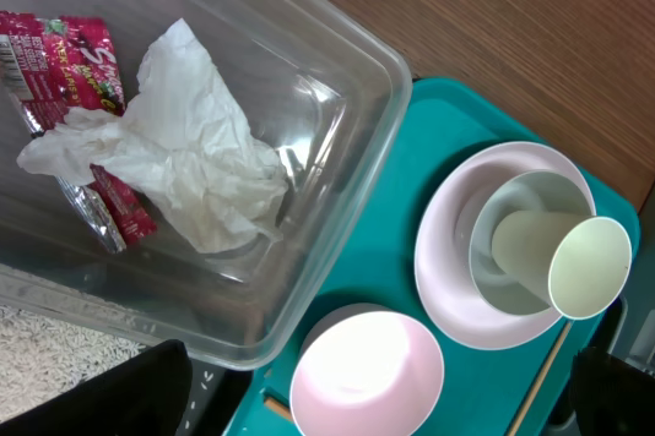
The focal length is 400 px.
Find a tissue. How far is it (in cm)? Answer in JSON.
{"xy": [178, 147], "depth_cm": 24.0}
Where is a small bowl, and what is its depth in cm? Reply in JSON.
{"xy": [369, 372], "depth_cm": 33.7}
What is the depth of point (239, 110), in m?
0.25
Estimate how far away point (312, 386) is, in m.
0.32
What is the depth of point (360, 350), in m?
0.33
